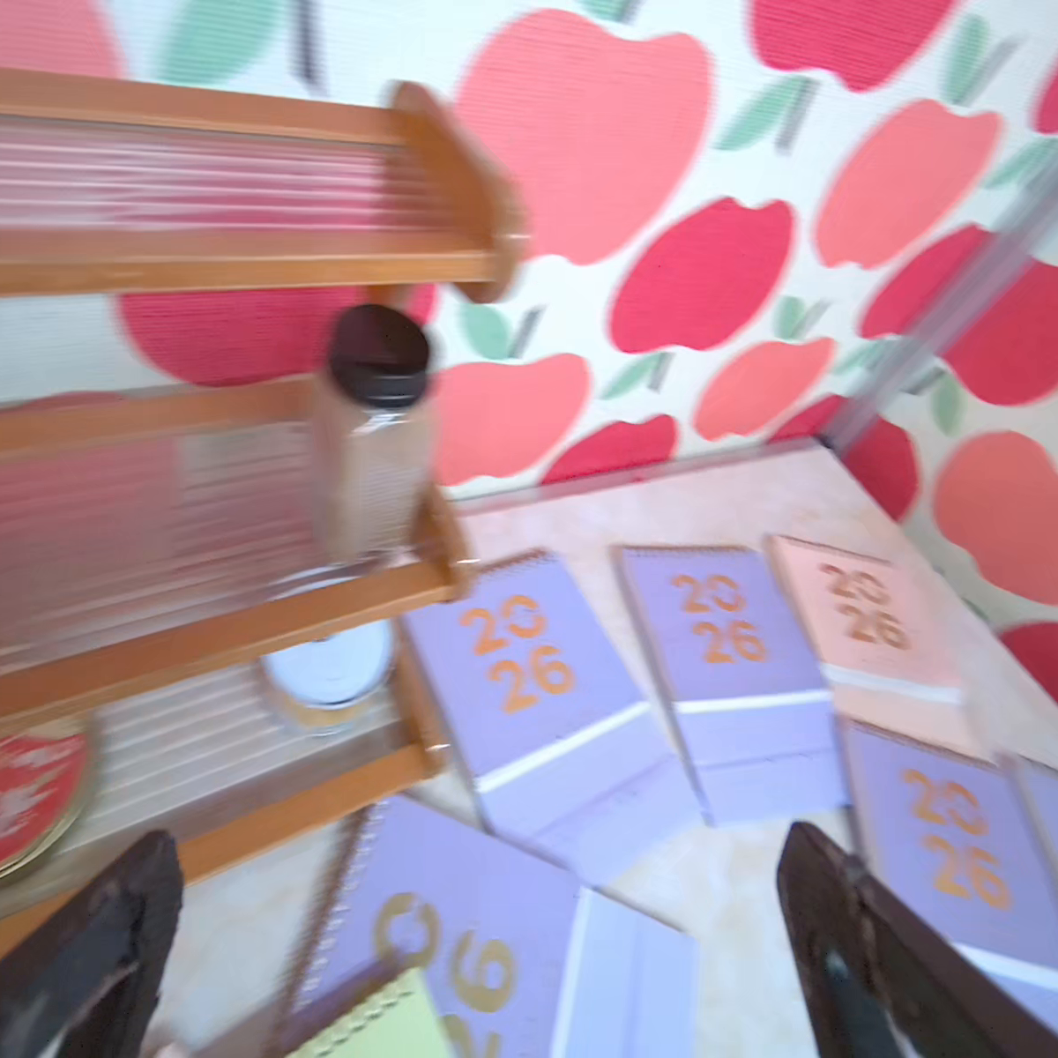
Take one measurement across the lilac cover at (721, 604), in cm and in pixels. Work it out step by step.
Actual size ≈ 14.2 cm
Edge pixels: (717, 548), (729, 699)
Size in the image = √((729 − 717)² + (699 − 548)²) = 151 px
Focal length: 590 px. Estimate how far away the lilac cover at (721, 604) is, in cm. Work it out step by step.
Depth = focal length × actual size / size in the image = 590 × 14.2 / 151 = 55.5 cm
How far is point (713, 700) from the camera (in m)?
0.470
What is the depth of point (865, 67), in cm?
40.2
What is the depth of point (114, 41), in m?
0.242
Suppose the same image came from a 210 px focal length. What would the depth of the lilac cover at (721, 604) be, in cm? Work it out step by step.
Depth = focal length × actual size / size in the image = 210 × 14.2 / 151 = 19.7 cm
